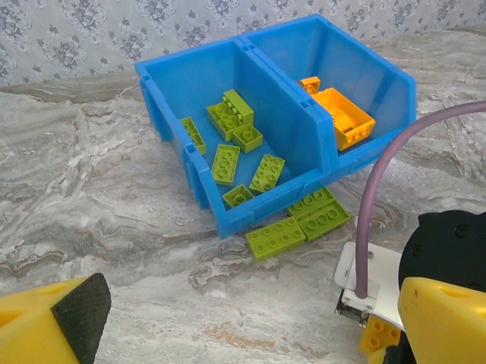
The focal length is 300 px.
**Question:** What is the projected distance from the fingertips to the blue bin at pixel (262, 64) along the approach direction?
**Answer:** 0.350 metres.

**Question:** L/R offset to the lime brick at pixel (277, 238) from the tips?
**Answer:** Right: 0.032 metres.

**Question:** Distance of the orange lego at pixel (380, 335) from the gripper fingertips?
**Answer:** 0.257 metres.

**Question:** Report the horizontal and vertical correction that brings the gripper in line with the blue bin at pixel (262, 64).
**Answer:** Right: 0.015 metres, up: 0.044 metres.

**Question:** Compute the distance along the gripper's forward axis from the finger tips to the lime brick at pixel (277, 238).
**Answer:** 0.218 metres.

